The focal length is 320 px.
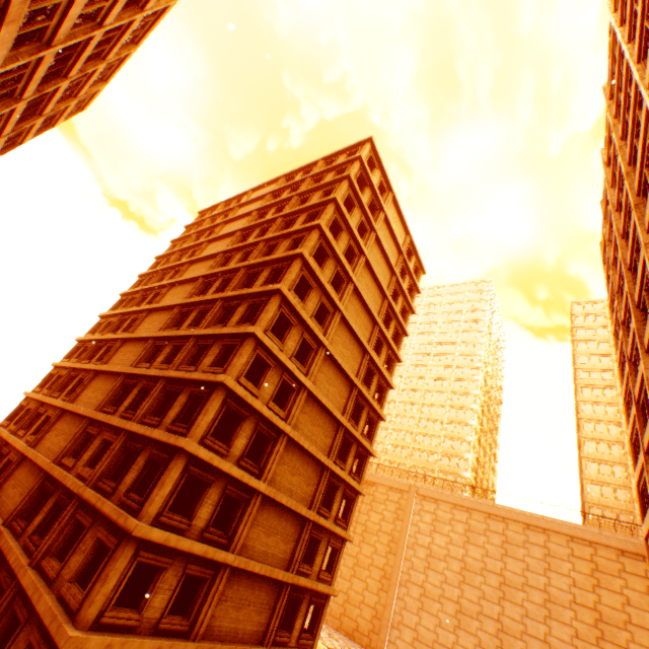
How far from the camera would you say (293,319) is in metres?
19.0

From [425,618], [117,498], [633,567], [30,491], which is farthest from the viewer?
[425,618]

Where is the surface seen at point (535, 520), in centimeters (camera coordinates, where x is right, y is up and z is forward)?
(2409, -2235, 3697)

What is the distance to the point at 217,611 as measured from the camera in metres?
14.3

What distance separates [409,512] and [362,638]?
1448cm

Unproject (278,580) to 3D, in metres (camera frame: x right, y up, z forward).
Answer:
(-2.46, -13.65, 17.30)

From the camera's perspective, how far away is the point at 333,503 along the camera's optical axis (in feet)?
70.0

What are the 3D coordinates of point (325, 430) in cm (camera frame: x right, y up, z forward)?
(3, -690, 2114)

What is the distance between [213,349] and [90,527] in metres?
8.97

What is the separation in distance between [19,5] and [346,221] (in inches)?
703

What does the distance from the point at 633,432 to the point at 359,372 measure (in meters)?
18.0

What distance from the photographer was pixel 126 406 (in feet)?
60.5

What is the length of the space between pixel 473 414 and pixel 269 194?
50.1 meters

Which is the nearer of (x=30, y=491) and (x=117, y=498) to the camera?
(x=117, y=498)

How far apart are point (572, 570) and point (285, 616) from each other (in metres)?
31.1

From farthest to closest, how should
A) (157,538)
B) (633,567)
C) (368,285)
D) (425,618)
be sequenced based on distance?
1. (425,618)
2. (633,567)
3. (368,285)
4. (157,538)

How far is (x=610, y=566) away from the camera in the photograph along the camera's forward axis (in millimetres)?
32156

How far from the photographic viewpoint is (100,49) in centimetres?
1827

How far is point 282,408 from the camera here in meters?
18.5

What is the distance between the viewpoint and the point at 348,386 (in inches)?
930

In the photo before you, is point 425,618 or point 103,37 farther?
point 425,618

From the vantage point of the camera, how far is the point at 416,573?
129ft

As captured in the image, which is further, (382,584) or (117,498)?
(382,584)
